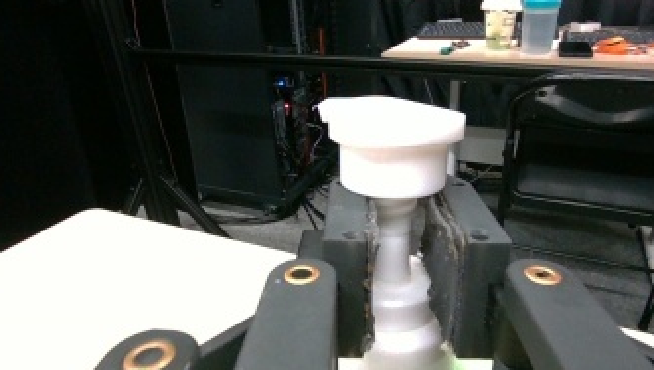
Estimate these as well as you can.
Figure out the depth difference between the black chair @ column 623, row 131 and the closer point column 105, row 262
around 0.36 m

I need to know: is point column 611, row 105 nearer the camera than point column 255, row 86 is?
yes

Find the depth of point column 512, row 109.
around 0.98 m

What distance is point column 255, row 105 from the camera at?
around 1.70 m

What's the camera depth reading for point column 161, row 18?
around 1.44 m

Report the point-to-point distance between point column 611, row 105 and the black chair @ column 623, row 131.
around 0.07 m

